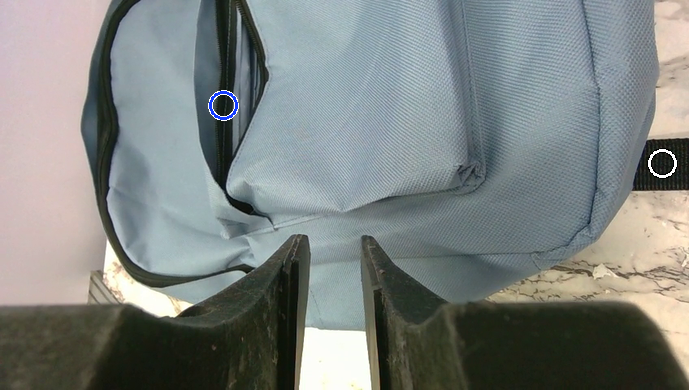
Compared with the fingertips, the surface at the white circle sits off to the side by 160 mm to the right.
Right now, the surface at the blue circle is 154 mm from the gripper tips.
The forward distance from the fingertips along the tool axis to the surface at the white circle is 41 mm.
